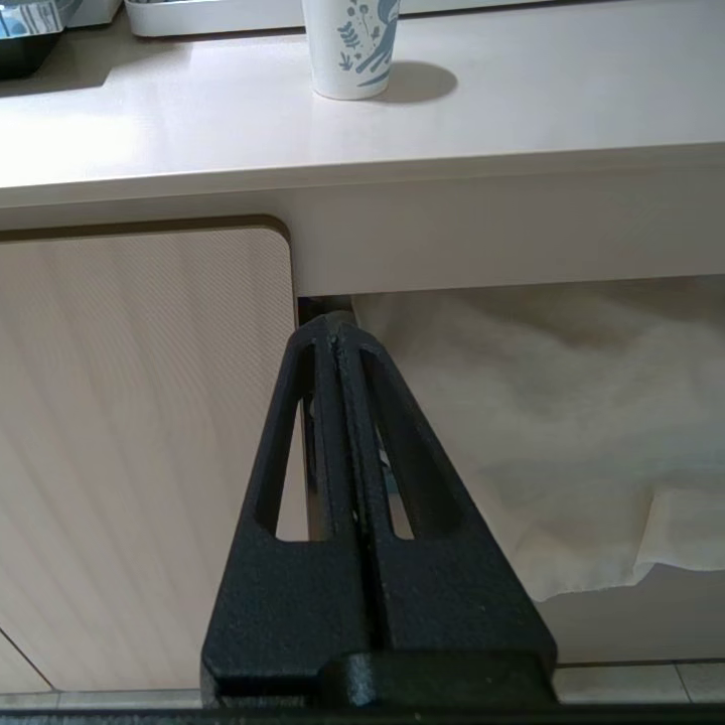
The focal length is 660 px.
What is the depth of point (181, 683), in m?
0.97
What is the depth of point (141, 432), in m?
0.55
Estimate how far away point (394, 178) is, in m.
0.39
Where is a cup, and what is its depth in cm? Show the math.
Pixel: (353, 71)
Edge pixels: (309, 49), (393, 49)
Apparent size = 393 - 309 = 84 px
Physical size ≈ 5.4 cm
Distance from the camera = focal length × physical size / apparent size = 660 × 5.4 / 84 = 42.4 cm
